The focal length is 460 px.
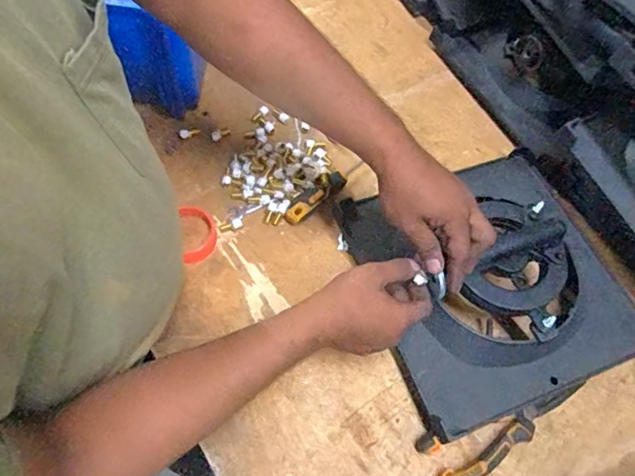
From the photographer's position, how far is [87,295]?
31.7 centimetres

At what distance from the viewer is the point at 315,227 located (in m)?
0.59

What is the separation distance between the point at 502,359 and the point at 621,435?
160 mm

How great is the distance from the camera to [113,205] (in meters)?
0.30

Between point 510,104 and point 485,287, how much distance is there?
335 mm

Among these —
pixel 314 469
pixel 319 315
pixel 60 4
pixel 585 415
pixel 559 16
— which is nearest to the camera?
pixel 60 4

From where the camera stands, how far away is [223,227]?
57.9cm

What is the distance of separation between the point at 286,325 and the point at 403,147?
0.19 m

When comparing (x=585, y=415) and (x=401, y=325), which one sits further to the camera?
(x=585, y=415)

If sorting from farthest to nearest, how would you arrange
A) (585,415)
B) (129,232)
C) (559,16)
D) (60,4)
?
(559,16)
(585,415)
(129,232)
(60,4)

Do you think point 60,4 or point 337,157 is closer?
point 60,4

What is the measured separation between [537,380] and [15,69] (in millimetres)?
535

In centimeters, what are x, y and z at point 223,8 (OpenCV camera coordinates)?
(-7.2, -17.5, 35.1)

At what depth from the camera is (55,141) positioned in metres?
0.25

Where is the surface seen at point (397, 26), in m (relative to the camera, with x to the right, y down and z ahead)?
(0.136, -0.358, 0.779)

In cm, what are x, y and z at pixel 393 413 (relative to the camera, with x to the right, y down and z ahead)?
(8.3, 19.2, 50.2)

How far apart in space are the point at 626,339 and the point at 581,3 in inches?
16.69

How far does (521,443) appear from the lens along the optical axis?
0.50 metres

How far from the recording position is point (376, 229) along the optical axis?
1.906 feet

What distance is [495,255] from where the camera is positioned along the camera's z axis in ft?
1.63

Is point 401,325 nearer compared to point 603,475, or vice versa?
point 401,325

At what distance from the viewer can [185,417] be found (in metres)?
0.36
